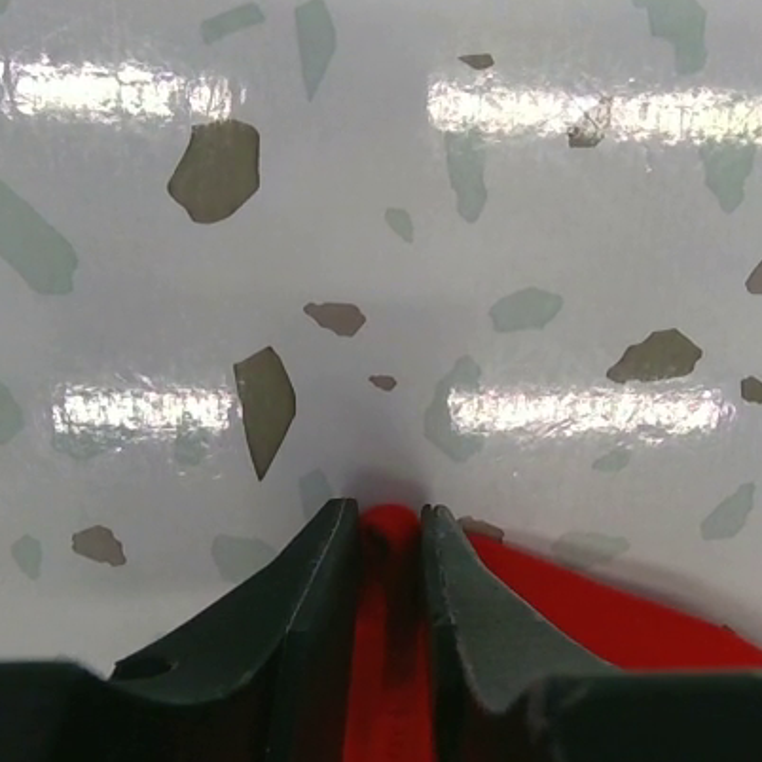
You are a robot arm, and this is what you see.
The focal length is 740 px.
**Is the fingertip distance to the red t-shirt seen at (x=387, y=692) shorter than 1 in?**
No.

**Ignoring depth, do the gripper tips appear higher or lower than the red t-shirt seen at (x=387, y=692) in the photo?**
Higher.

